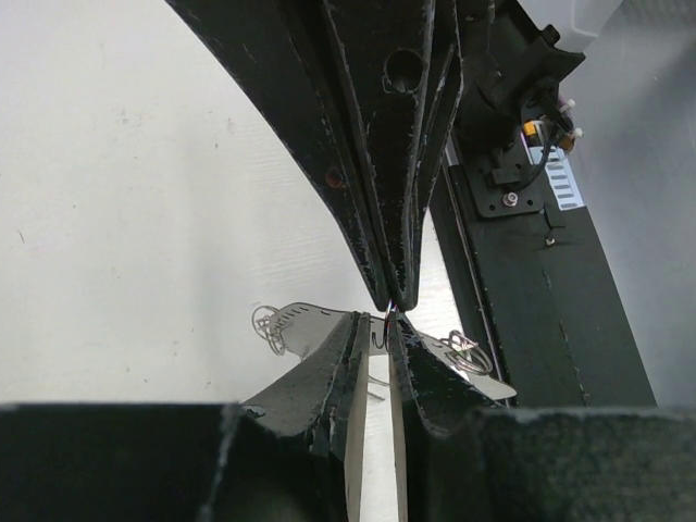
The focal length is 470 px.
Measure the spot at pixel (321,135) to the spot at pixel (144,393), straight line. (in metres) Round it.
Around 0.33 metres.
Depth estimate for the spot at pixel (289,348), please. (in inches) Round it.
Around 15 inches.
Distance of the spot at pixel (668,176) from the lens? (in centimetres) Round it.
Around 48 centimetres.
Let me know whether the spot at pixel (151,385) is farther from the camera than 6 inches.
Yes.
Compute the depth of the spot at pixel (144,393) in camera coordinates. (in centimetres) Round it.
Around 37 centimetres.
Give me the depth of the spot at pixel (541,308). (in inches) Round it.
Around 16 inches.
